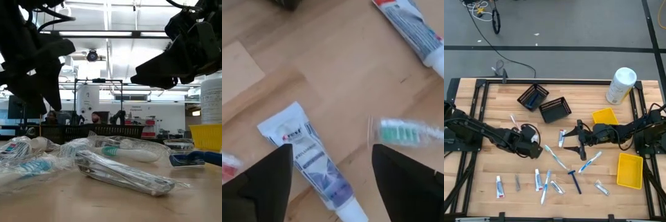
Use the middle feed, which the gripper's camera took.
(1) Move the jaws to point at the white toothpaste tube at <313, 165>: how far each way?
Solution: 1.0cm to the left / 3.0cm down.
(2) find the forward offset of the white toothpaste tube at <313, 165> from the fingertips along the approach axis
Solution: 3.9cm.
